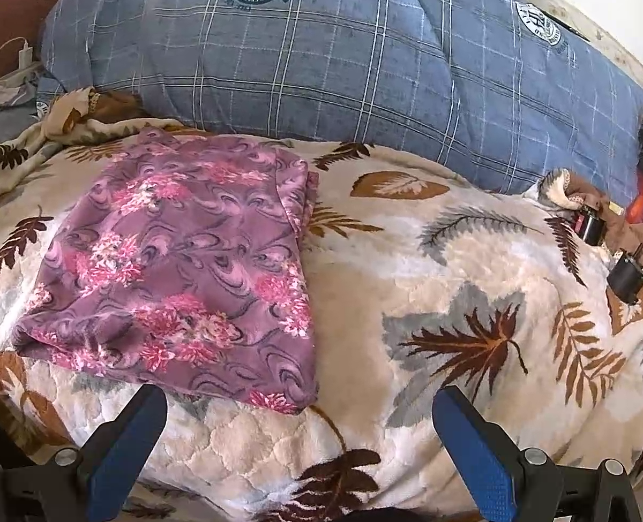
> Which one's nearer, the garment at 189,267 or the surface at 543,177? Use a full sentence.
Out of the garment at 189,267 and the surface at 543,177, closest to the camera is the garment at 189,267.
